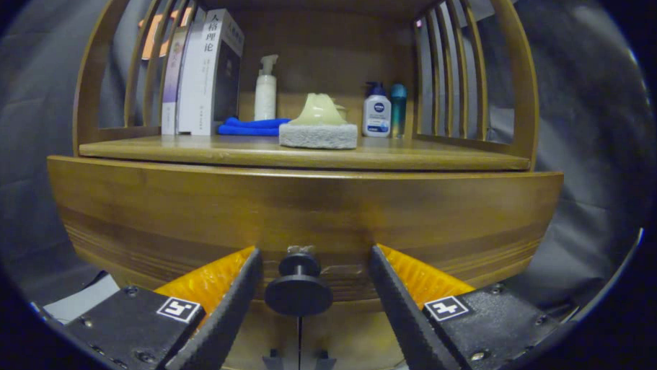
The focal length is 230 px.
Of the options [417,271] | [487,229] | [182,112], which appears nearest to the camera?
[417,271]

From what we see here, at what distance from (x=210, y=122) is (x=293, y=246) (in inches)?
11.43

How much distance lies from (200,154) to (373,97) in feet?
1.33

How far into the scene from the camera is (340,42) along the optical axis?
43.6 centimetres

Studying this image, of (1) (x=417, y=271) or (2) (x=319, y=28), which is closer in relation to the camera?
(1) (x=417, y=271)

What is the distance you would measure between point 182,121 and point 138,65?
0.14 m

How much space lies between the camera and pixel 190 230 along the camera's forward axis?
137mm

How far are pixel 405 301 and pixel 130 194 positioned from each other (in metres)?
0.19

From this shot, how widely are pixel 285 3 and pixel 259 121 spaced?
36.0 centimetres

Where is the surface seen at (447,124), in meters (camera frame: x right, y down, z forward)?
(0.223, -0.122, 0.377)

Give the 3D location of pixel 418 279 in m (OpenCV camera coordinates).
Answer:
(0.047, 0.058, 0.106)

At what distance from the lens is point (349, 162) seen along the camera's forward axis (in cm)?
15.0

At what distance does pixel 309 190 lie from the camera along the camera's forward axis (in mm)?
137

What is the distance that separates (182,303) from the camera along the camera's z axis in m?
0.07

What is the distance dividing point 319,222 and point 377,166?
2.21 inches

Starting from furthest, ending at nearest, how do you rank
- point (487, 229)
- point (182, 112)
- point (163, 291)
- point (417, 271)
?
point (182, 112), point (487, 229), point (417, 271), point (163, 291)

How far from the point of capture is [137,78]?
213 mm

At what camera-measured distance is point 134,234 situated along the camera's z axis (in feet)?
0.44

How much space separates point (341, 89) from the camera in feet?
1.54

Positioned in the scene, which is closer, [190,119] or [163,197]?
[163,197]

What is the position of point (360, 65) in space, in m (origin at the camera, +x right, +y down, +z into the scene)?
(0.076, -0.307, 0.456)

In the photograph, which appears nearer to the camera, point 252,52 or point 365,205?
point 365,205

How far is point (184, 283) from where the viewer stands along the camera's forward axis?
8.8cm
